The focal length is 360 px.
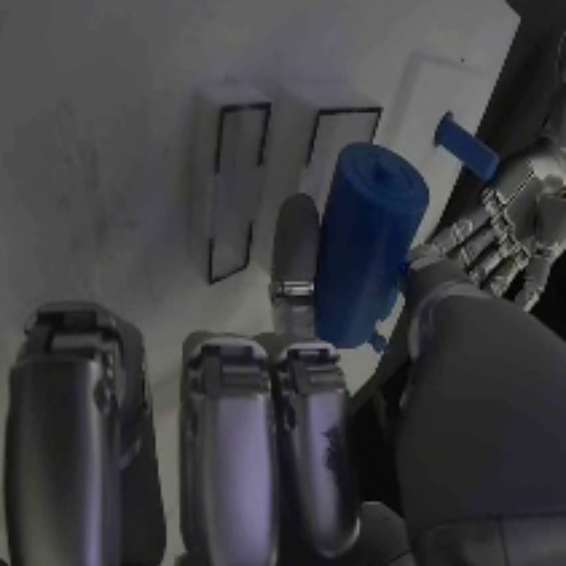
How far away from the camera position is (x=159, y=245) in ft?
0.406

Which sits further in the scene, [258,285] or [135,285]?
[258,285]

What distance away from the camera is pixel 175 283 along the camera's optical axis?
13.8 centimetres

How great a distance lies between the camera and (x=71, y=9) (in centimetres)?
7.0

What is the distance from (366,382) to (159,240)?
394mm

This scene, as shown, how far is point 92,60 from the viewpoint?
0.080m

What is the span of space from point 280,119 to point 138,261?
0.061 meters

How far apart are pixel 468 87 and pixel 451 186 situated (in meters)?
0.096

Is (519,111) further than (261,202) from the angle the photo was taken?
Yes

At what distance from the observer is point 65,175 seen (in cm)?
8.9

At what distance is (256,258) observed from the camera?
0.482ft

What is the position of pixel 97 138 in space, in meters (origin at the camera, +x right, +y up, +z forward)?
(-0.051, 0.031, 0.091)

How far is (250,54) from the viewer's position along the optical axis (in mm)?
109

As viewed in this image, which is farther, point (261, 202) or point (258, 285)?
point (258, 285)

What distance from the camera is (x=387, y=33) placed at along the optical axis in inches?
5.67

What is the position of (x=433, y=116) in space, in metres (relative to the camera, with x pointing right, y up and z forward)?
(0.093, 0.087, 0.208)

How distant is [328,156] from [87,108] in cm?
8.8

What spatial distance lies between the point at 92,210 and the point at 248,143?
0.165 ft

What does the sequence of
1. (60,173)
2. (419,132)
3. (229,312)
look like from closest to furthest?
(60,173) < (229,312) < (419,132)

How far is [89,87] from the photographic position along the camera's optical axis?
0.083 m

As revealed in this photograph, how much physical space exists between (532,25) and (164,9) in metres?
0.343

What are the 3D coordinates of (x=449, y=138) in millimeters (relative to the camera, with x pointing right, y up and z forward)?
(104, 76, 208)

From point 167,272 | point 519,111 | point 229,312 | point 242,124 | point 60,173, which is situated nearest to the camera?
point 60,173
